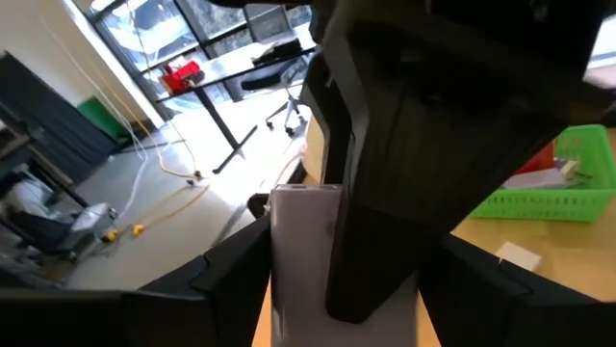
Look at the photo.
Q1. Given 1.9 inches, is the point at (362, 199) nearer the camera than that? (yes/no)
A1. no

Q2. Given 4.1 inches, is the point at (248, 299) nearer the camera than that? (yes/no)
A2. yes

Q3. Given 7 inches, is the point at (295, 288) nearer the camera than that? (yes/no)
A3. yes

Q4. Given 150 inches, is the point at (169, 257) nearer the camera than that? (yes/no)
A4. yes

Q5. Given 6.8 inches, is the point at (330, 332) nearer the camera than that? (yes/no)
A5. yes

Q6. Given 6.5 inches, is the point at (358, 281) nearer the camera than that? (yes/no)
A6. yes

